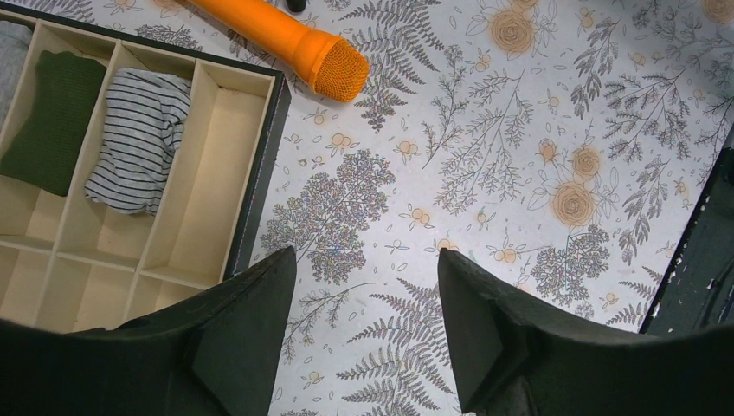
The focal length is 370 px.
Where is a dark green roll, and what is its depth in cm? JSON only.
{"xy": [39, 159], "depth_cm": 25.9}
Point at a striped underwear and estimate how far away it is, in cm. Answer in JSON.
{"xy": [149, 103], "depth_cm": 26.0}
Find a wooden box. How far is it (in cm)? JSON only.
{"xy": [80, 276], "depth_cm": 28.8}
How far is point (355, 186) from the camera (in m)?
0.33
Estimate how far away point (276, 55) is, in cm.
30.7
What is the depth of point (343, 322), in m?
0.32
